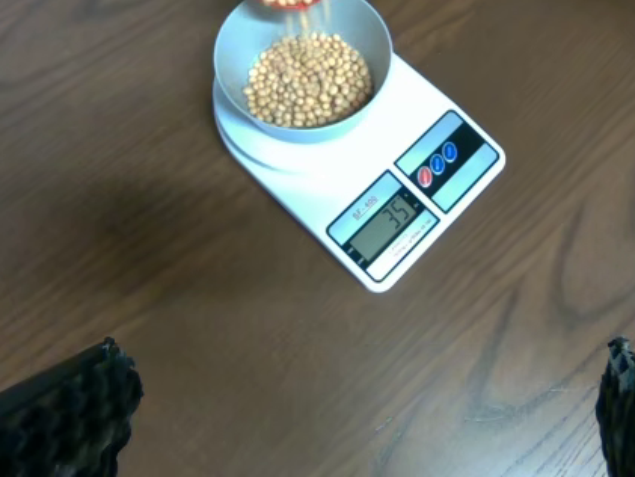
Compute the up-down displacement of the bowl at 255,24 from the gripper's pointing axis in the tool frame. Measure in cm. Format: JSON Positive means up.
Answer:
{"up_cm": 3.4}
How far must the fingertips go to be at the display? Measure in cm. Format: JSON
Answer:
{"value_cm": 27.1}
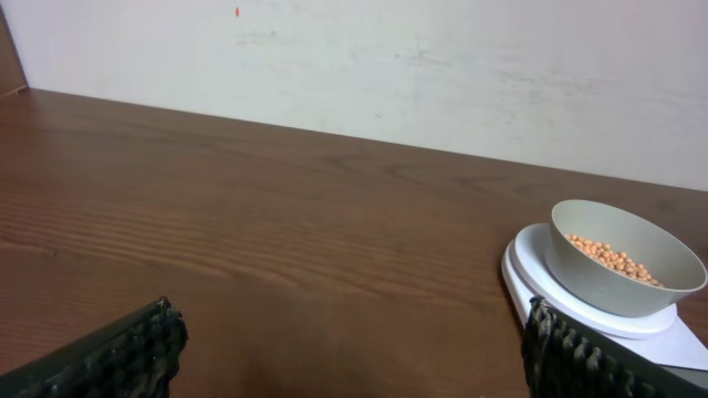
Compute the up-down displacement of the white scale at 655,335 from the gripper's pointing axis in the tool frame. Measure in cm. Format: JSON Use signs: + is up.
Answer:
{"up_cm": -16.3}
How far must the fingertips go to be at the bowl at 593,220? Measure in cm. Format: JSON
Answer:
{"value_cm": 35.5}
